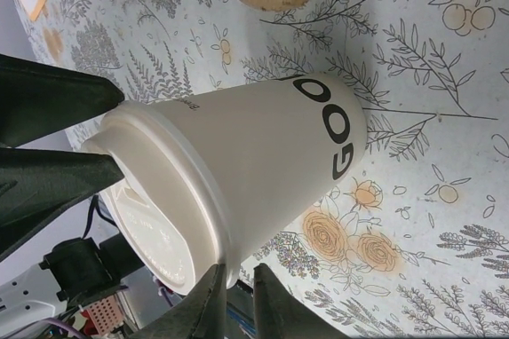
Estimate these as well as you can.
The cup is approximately 7.3 cm in width.
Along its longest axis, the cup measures 12.7 cm.
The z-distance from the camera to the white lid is 13.6 cm.
